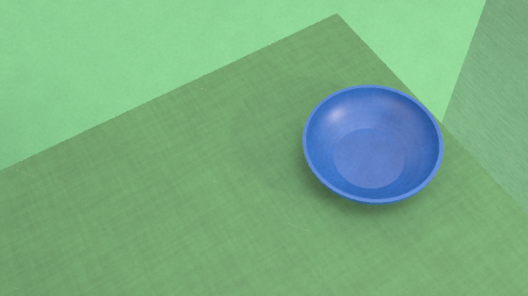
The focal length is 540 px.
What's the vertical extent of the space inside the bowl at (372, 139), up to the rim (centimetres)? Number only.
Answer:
3.5
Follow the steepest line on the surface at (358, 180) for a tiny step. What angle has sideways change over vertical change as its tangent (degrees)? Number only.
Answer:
88
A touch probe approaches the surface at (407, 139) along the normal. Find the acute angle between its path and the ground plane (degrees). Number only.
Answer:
56
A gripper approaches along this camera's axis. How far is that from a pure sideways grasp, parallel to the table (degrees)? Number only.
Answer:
58
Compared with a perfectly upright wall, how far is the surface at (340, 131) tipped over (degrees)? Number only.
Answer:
59
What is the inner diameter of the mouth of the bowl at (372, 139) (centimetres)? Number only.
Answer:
13.4
